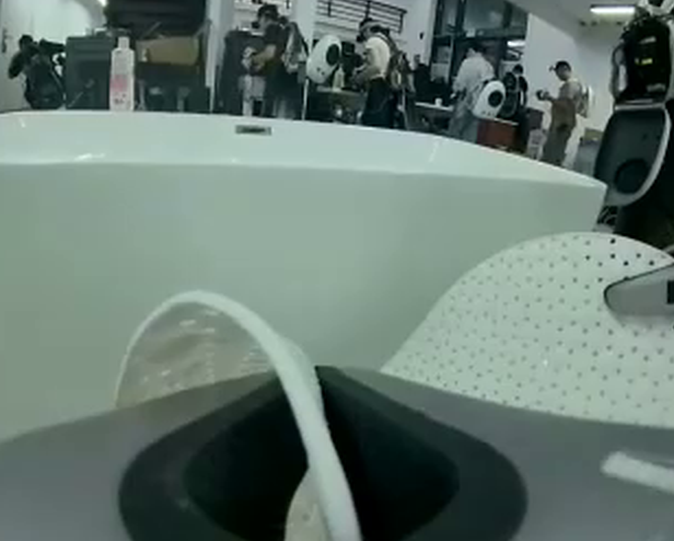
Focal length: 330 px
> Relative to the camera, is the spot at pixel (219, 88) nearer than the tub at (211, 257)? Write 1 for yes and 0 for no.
0
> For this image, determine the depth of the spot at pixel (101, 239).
Approx. 34 cm.
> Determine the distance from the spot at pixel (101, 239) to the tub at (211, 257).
Approx. 14 cm.
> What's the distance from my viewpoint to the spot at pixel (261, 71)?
Approx. 241 cm.
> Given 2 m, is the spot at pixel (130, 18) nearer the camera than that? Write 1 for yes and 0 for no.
0
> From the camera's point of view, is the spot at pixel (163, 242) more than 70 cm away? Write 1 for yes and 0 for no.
0
